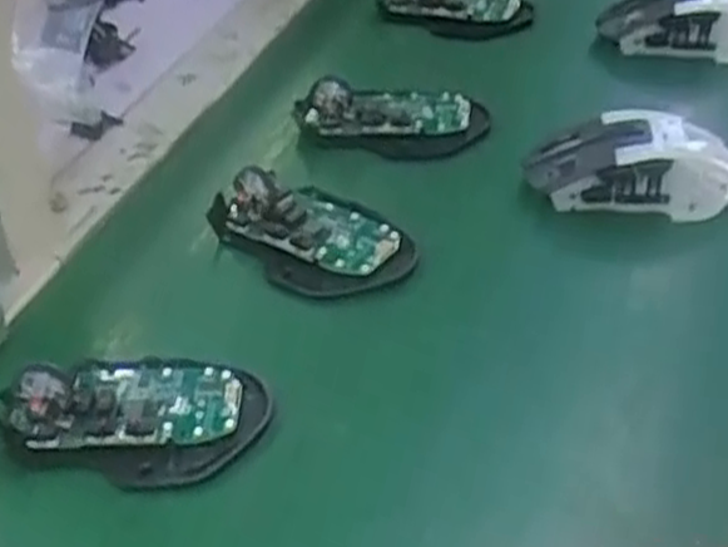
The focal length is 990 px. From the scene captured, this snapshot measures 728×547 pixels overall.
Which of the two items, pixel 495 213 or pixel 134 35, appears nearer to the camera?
pixel 495 213

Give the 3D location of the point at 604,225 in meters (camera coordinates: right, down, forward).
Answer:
(0.124, -0.025, 0.532)

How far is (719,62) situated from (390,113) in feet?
0.723

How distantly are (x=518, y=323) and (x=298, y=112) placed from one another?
0.192 meters

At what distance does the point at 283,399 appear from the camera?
0.430 m

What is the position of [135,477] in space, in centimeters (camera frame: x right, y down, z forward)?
(-9.3, 8.3, 39.8)

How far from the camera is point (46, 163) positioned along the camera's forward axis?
54.8 cm

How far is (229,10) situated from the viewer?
73.4 centimetres

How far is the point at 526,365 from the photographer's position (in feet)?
1.953

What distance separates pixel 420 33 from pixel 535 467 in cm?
30.4

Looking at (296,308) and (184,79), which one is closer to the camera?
(296,308)

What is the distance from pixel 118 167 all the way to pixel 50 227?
75 millimetres

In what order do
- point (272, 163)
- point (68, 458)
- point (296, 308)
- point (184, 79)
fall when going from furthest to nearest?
point (184, 79), point (272, 163), point (296, 308), point (68, 458)

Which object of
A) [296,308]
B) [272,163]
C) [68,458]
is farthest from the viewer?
[272,163]

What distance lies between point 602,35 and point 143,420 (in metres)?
0.415

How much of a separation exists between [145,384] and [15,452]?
0.206 ft

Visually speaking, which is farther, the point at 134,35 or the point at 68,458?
the point at 134,35

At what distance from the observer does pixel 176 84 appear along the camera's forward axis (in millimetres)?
661

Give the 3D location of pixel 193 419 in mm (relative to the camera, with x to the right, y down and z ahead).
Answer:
(-73, 62, 415)

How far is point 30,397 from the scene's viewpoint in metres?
0.404

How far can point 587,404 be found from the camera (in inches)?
24.67

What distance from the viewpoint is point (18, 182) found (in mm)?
507

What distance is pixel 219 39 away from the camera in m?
0.699
